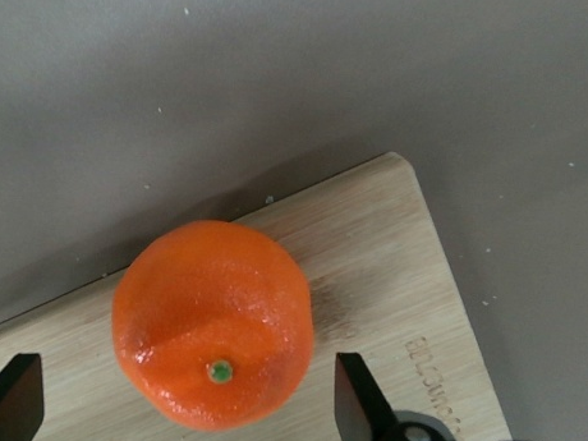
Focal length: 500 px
Query: Width of the orange please.
A. 4.5 cm B. 7.1 cm
Result: B
Query: checking depth order, the orange or the cutting board nearer the camera?
A. the cutting board B. the orange
Result: B
